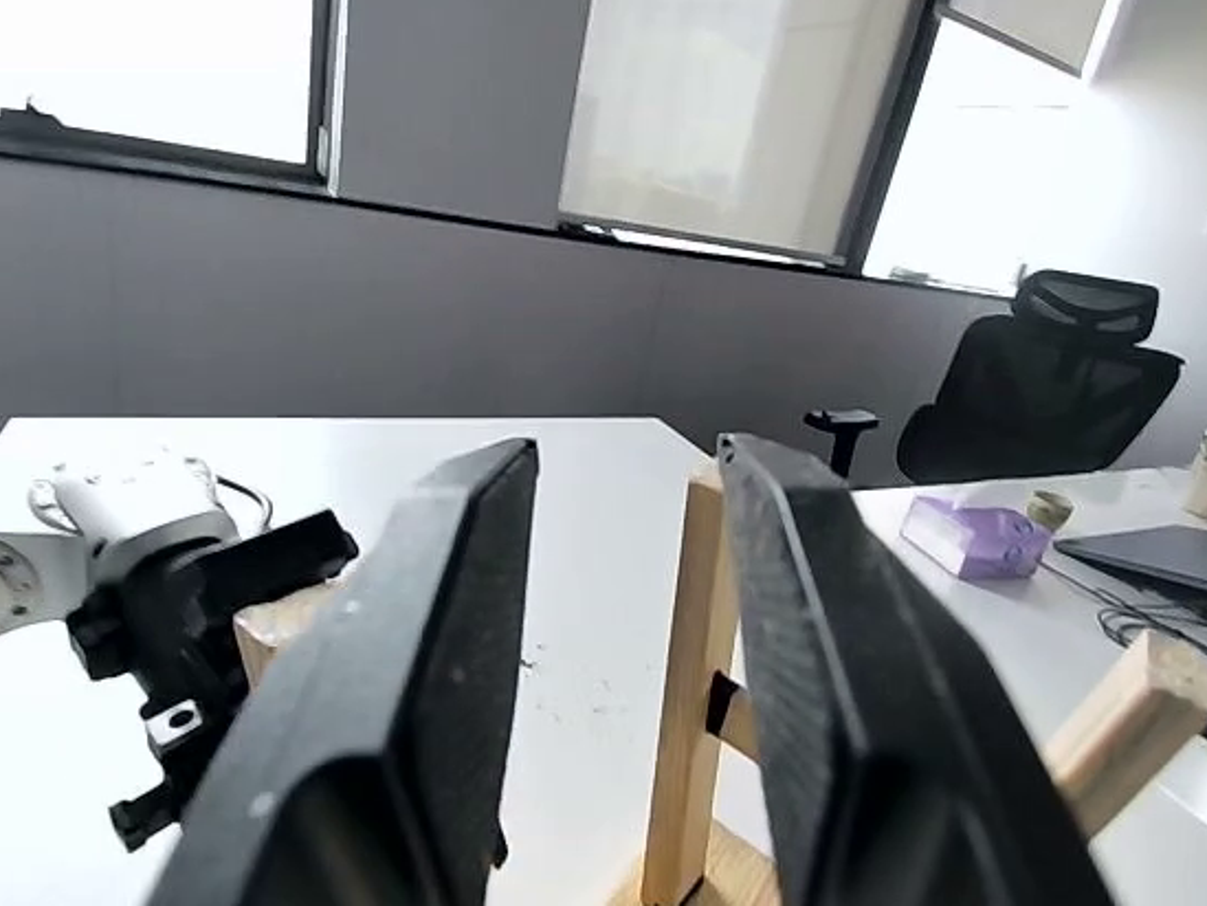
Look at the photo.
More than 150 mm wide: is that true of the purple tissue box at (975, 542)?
No.
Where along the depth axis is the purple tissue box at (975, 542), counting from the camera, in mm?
731
